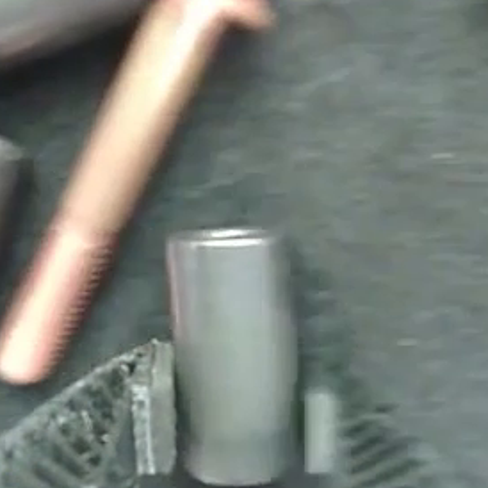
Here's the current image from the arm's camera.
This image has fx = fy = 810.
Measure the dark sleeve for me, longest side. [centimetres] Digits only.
3.8
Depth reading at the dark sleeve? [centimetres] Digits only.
11.5
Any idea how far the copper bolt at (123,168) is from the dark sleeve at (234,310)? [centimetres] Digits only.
3.0
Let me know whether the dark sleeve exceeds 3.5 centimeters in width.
no
